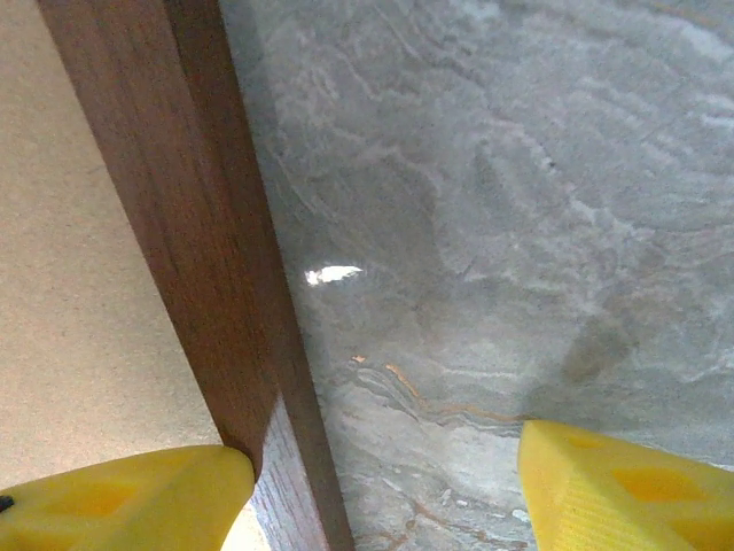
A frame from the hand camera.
Prompt: Along the viewing direction, how far away is the spot at pixel x=18, y=172? Answer in millimeters. Number only.
Response: 76

Prompt: distance from the spot at pixel x=273, y=124 to the spot at pixel x=18, y=172? Answer in millimeters. Number only.
Response: 46

Prompt: Given the spot at pixel x=520, y=441 and the spot at pixel x=273, y=124, return the one closer to the camera.
Response: spot at pixel x=273, y=124

Prompt: how far is the spot at pixel x=313, y=214 from the spot at pixel x=663, y=253 in real life
Answer in millimeters. Number only.
Response: 59

Prompt: Could you estimate how far the spot at pixel x=210, y=224 is from the camera? Answer in millimeters. Number only.
Response: 66

Prompt: Tell me the distance between the spot at pixel x=210, y=224 and the spot at pixel x=637, y=142. Answer in millimeters. Number only.
Response: 64

Prompt: From this vantage point, how far off is the spot at pixel x=663, y=253? Answer in millimeters. Number only.
Response: 74

Prompt: So how far away from us is the spot at pixel x=313, y=214 in this picture? Answer in millimeters. Number only.
Response: 76

